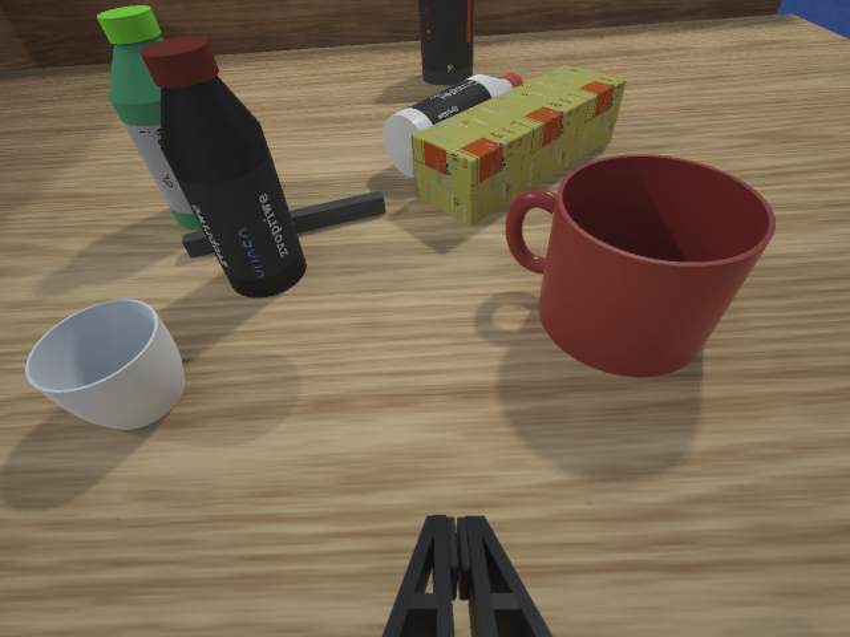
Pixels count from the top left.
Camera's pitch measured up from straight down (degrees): 43°
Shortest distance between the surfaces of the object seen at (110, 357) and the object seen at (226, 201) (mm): 54 mm
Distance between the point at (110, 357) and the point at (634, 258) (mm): 265 mm
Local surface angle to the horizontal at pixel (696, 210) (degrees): 90°
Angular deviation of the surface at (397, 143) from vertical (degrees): 0°
